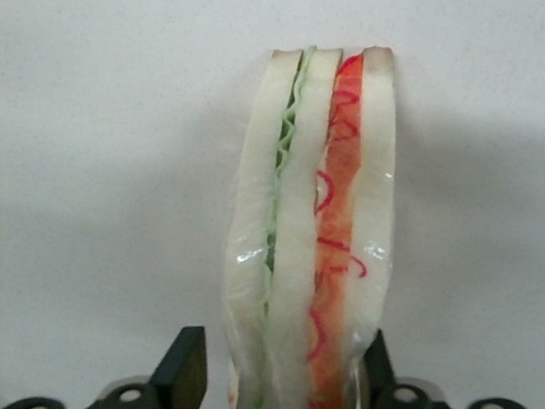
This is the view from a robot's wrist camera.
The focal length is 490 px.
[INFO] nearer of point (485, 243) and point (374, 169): point (374, 169)
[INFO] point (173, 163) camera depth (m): 0.215
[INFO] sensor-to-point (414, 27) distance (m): 0.181
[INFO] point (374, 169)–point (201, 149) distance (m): 0.090
